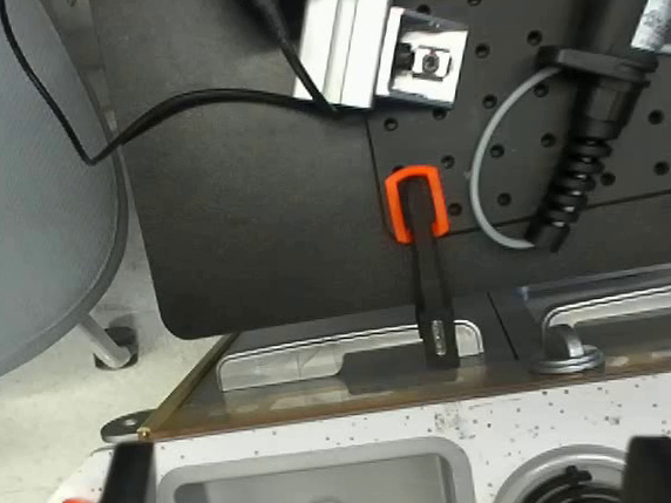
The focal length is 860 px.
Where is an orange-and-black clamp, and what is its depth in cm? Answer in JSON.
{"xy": [413, 187], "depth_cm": 44.4}
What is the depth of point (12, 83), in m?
0.75
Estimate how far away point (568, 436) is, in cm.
63.4
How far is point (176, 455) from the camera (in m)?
0.70
